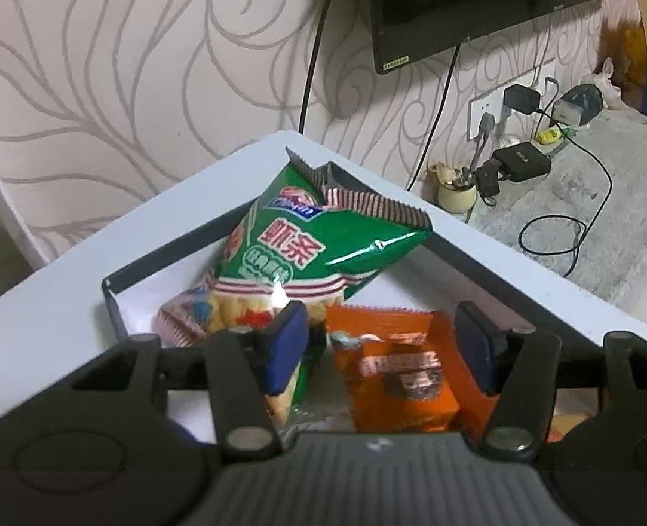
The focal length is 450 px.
Give me the range from the camera to the tray at <115, 306>. I need it in mm.
Answer:
Approximately 234 mm.
Estimate the camera's range to the point at <480, 86>. I need it in mm.
Answer:
Approximately 740 mm.
Give me the direct distance from the point at <231, 486> to the tray at <115, 306>. I need it in mm.
Answer:
Approximately 208 mm.
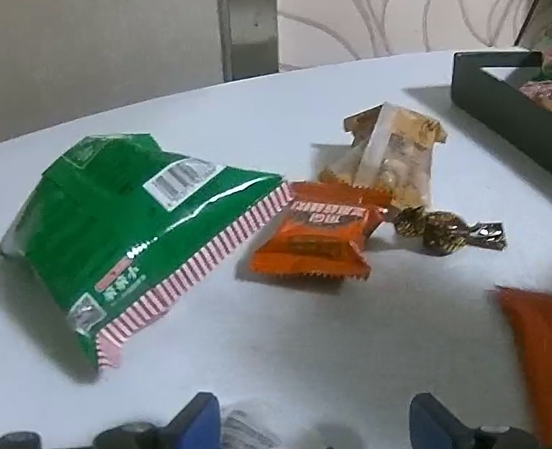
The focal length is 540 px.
Give me the range from the camera to the long orange bar at <545, 349>. I need it in mm.
Answer:
Approximately 195 mm.
Estimate the camera's range to the green bag at <119, 221>. I need it in mm.
Answer:
Approximately 207 mm.
Give me the direct distance from the long orange bar at <545, 349> to the orange square packet at <314, 243>. I need it in mm.
Answer:
Approximately 111 mm.
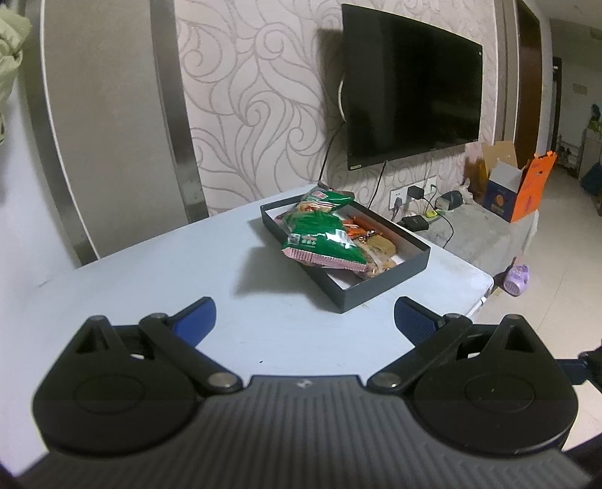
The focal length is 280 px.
Give me the range from the camera to the glossy green bag at <324, 241>. I need it in mm.
Answer:
Approximately 341 mm.
Estimate the camera's range to the pale bench at <151, 286>. I need it in mm.
Answer:
Approximately 424 mm.
Give me the direct distance from the pale bench at <151, 286> to the glossy green bag at <324, 241>. I need it in mm.
Answer:
Approximately 311 mm.
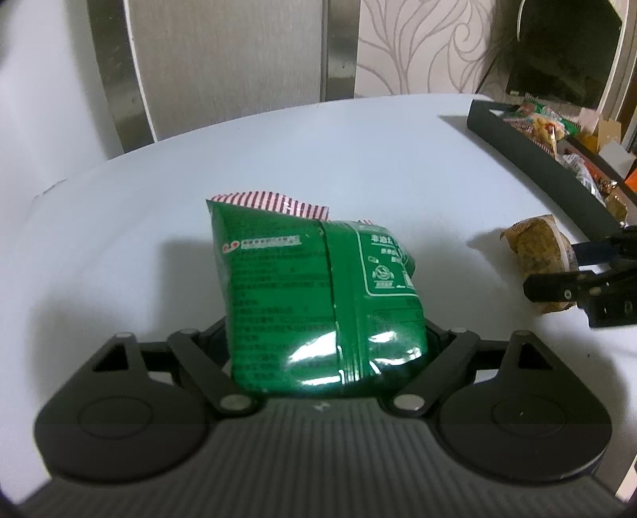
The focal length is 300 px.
Give me the range from the camera to the tray at <534, 159>. I need it in mm.
Answer:
Approximately 267 mm.
Estimate the camera's range to the point at <348, 176>. I need it in mm.
Answer:
Approximately 255 mm.
Give me the direct distance from the pale round table at <318, 159> to the green snack bag at <314, 295>. I need it in mm.
Answer:
Approximately 208 mm.
